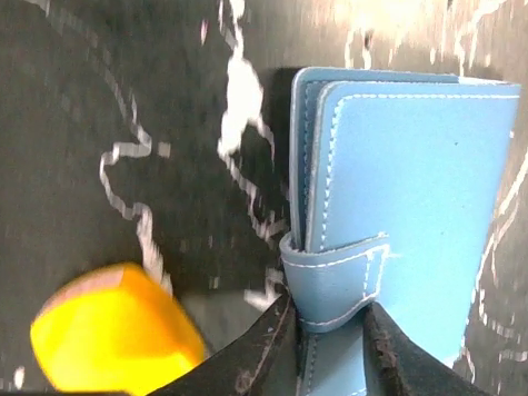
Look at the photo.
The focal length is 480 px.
Q: Relative to the rounded yellow-orange block at (115, 334), which way is the wallet at (399, 134) in the photo: right or left?
A: right
Q: In the wrist camera image, which vertical direction is the wallet at (399, 134) from the rounded yellow-orange block at (115, 334)? Reply with down or up.
A: up
Q: Would the fingertips undershoot the wallet at (399, 134) if the gripper advanced 0.4 in?
A: yes
